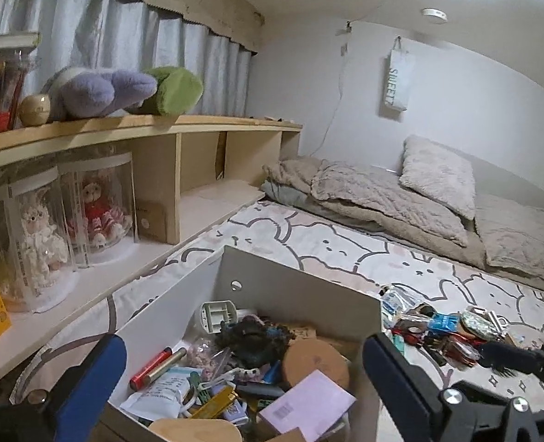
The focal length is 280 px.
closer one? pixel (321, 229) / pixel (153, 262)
pixel (153, 262)
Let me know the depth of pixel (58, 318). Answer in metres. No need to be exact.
0.32
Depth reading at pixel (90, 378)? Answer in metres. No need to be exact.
0.07
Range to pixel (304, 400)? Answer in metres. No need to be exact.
0.26
